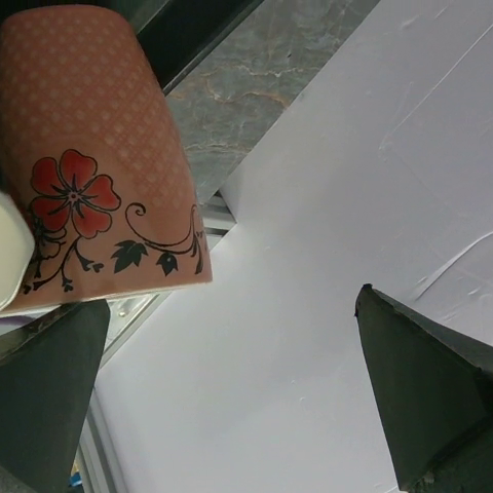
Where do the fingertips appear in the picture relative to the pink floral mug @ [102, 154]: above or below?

Below

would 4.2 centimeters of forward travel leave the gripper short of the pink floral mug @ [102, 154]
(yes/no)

No

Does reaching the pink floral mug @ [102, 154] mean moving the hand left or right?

left

